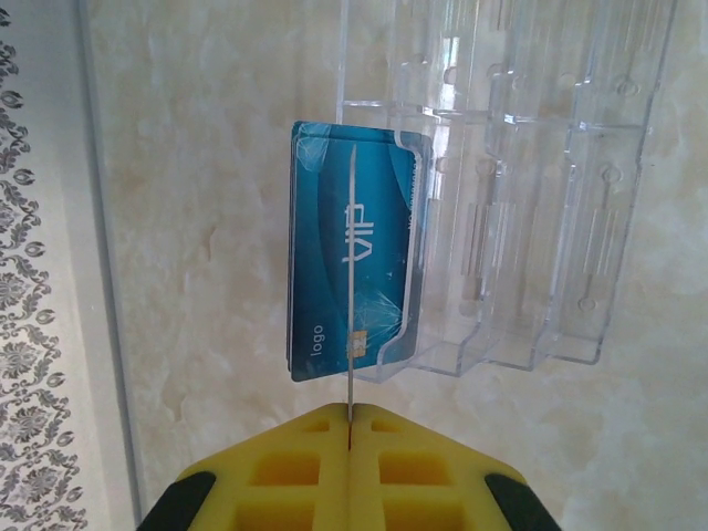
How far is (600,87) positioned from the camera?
0.192 meters

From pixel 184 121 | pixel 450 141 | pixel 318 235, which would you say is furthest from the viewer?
pixel 184 121

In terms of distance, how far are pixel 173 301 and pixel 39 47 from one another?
23.5 centimetres

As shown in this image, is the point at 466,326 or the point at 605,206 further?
the point at 466,326

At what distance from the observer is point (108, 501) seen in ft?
1.450

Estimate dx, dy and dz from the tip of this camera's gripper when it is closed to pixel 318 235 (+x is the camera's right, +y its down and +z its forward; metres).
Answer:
(-0.010, -0.046, 0.054)

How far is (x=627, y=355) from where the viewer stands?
0.207 metres

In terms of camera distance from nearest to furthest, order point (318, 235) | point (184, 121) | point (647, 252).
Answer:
point (318, 235) < point (647, 252) < point (184, 121)

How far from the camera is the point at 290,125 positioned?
27.2cm

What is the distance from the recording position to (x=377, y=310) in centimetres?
16.7

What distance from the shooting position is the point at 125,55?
1.081 ft

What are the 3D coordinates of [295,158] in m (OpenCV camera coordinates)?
(-0.016, -0.035, 0.138)

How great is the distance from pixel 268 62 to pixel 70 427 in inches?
14.65

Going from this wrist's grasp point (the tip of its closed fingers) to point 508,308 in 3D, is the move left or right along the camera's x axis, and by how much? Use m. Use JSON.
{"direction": "right", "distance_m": 0.085}

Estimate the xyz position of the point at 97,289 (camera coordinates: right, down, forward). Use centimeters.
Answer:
(-23.5, 1.9, 40.9)

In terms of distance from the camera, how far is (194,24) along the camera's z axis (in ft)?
0.961

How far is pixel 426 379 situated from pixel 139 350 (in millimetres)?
269

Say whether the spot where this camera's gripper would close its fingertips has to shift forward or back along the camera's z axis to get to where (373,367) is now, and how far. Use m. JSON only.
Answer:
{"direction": "forward", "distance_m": 0.077}

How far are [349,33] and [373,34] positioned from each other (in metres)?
0.015

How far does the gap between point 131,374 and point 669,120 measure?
0.438 meters

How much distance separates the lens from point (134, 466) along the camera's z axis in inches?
17.56

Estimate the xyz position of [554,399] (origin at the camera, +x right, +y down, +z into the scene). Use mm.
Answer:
(110, 69, 227)

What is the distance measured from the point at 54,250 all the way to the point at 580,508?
43.2 centimetres

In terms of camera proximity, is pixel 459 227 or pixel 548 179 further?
pixel 459 227

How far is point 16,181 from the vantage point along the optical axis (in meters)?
0.348

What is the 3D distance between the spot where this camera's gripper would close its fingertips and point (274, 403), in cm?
24.5

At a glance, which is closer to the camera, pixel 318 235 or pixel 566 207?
pixel 318 235
